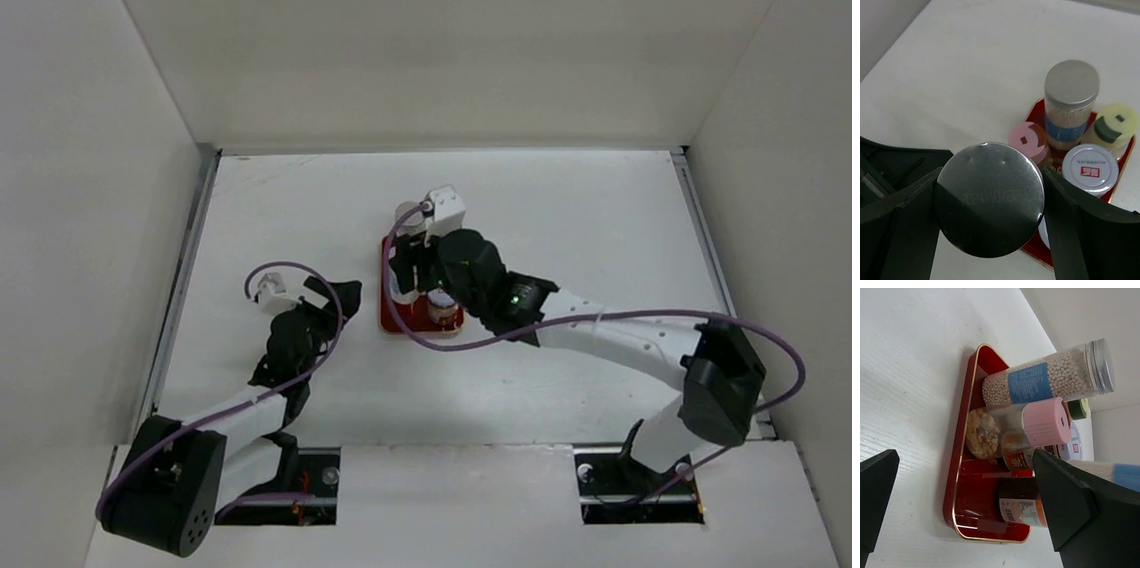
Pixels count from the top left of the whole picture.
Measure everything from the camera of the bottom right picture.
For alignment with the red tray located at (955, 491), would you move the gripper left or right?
Left.

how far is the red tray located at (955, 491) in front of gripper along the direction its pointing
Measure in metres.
0.013 metres.

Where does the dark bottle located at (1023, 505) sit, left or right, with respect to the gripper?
Right.

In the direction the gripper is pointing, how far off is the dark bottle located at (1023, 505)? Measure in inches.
0.8 inches.

